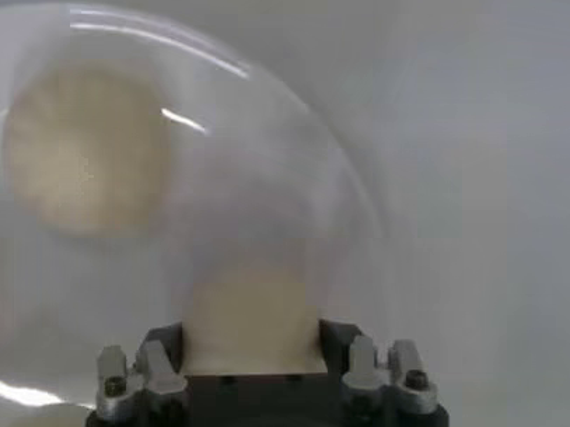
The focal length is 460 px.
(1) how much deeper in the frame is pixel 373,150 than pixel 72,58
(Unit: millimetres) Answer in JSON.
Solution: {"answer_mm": 54}
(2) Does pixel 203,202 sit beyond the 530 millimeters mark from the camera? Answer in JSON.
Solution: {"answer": false}
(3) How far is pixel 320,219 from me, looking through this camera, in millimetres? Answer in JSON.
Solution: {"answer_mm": 251}
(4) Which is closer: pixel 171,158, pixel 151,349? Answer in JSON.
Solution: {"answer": "pixel 151,349"}
